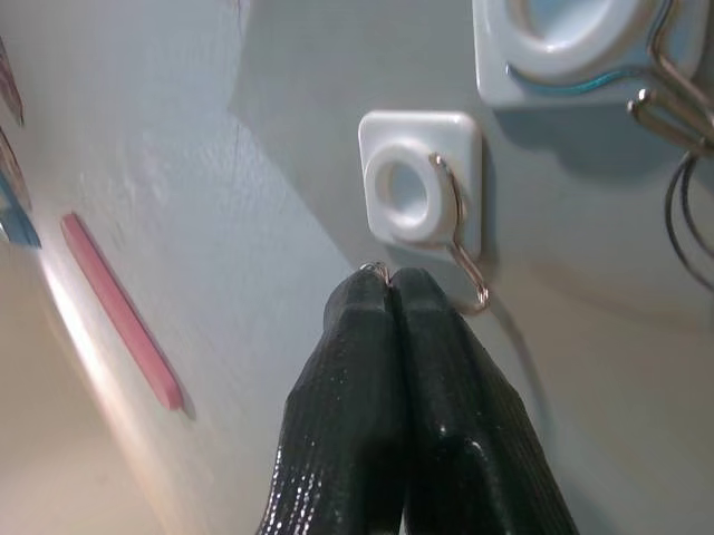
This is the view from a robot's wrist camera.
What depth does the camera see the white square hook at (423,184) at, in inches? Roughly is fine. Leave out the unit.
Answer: 5
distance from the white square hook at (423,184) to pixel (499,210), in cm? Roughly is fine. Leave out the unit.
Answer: 2
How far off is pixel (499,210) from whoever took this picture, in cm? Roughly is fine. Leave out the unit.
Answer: 11
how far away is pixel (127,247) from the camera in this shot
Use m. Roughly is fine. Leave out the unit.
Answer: 0.41
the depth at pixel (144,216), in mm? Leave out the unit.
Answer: 343
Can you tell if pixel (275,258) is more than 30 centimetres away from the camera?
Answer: No.
